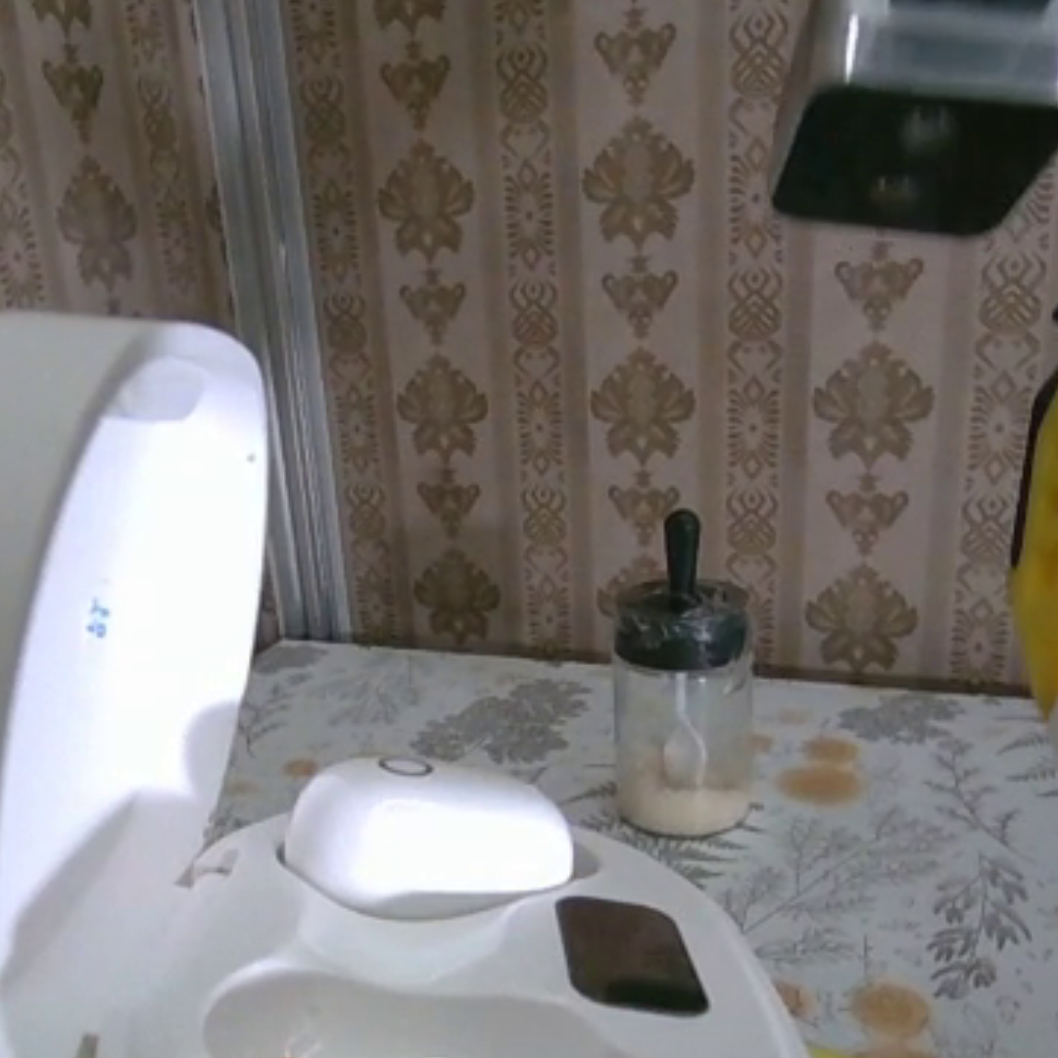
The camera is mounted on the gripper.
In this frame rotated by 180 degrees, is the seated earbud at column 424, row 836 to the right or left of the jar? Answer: right
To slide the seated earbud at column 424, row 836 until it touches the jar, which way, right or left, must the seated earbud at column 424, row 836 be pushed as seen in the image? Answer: right
